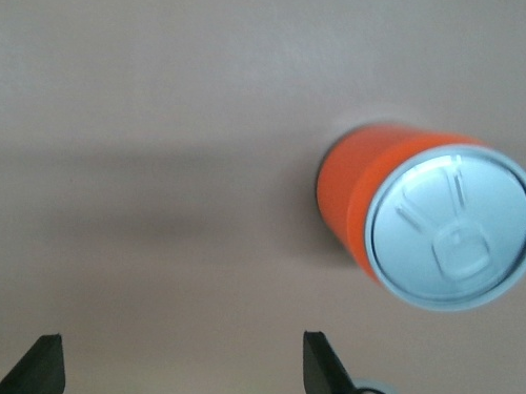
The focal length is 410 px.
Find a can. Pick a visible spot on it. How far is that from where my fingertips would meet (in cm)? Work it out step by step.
Where the fingertips would meet: at (184, 338), depth: about 16.4 cm
Can: at (433, 210), depth: about 37.8 cm
Forward = object depth - fingertip depth = 37.8 - 16.4 = 21.4 cm
Right of the fingertips: about 21.9 cm
Down from the fingertips: about -4.1 cm
Straight-line distance = sqrt(forward^2 + right^2 + down^2) = sqrt(21.4^2 + 21.9^2 + (-4.1)^2) = 30.9 cm
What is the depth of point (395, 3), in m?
0.52
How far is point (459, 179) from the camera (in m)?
0.37
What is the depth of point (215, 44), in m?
0.55
